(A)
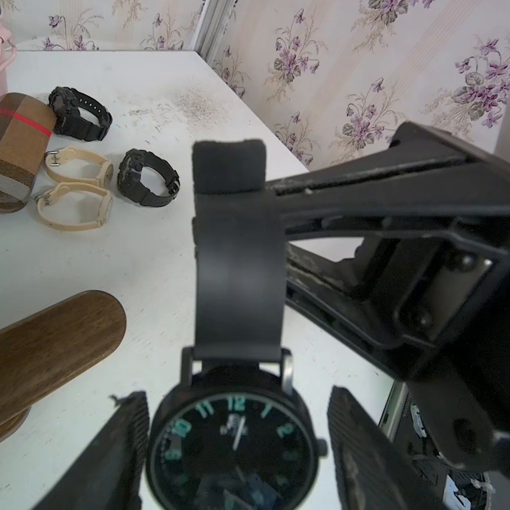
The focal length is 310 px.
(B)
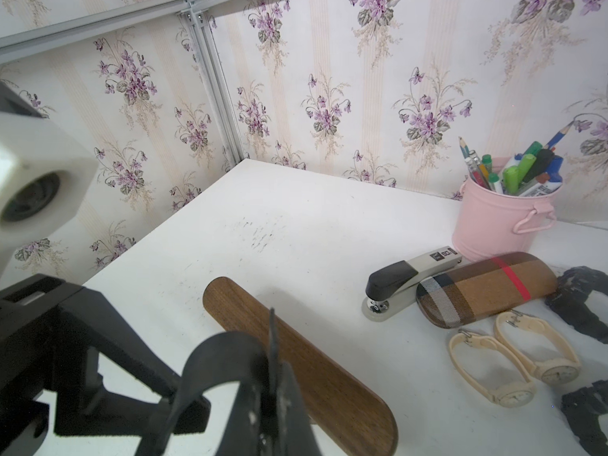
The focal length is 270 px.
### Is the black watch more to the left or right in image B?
right

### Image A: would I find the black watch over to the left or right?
left

